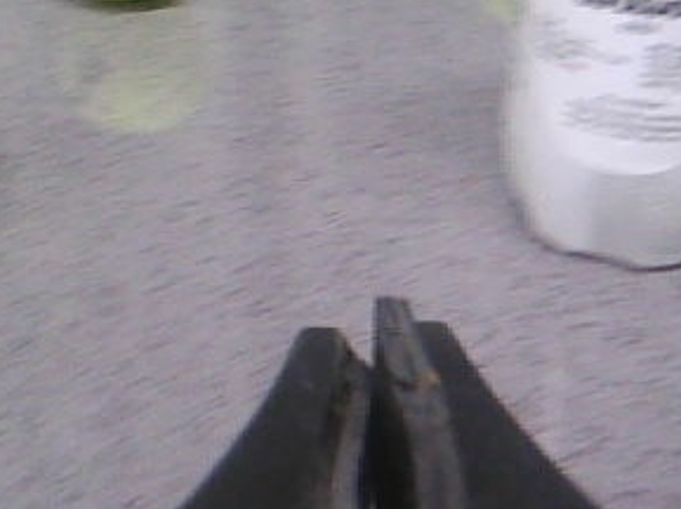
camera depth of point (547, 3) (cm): 30.0
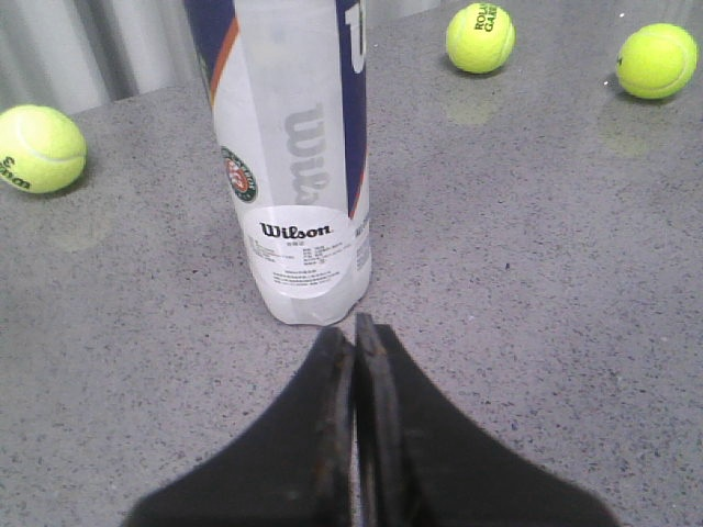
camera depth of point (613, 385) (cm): 29.6
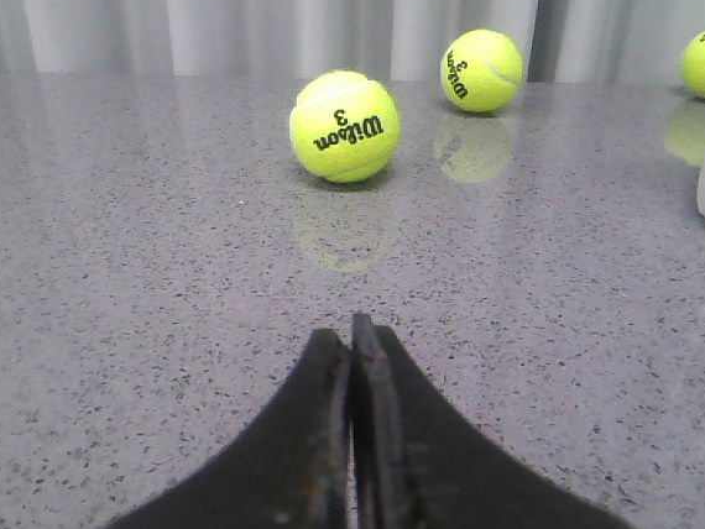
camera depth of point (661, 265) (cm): 29.8
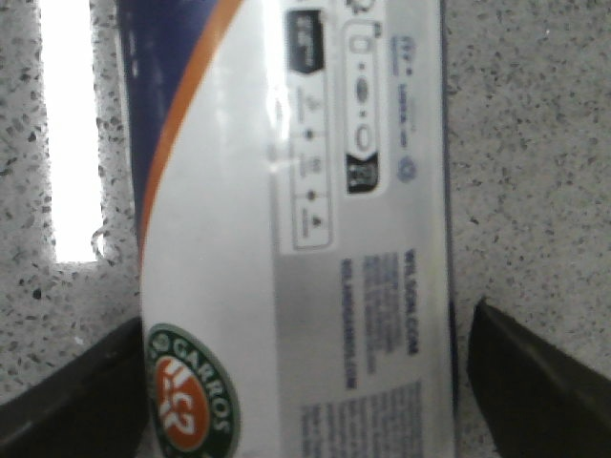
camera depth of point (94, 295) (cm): 13.9
